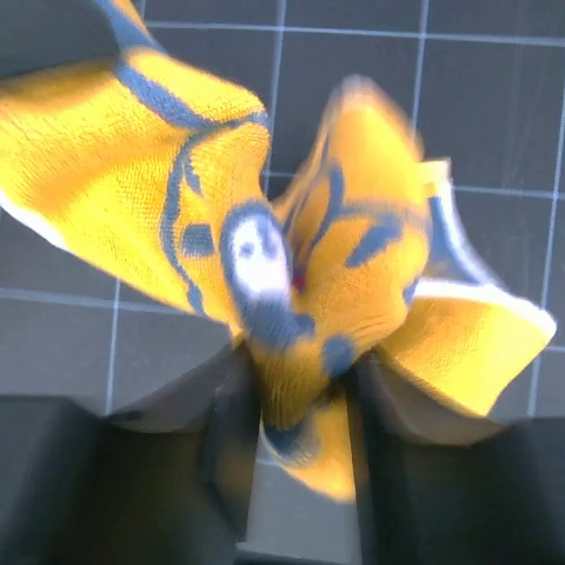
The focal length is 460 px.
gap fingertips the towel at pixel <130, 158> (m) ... 0.073
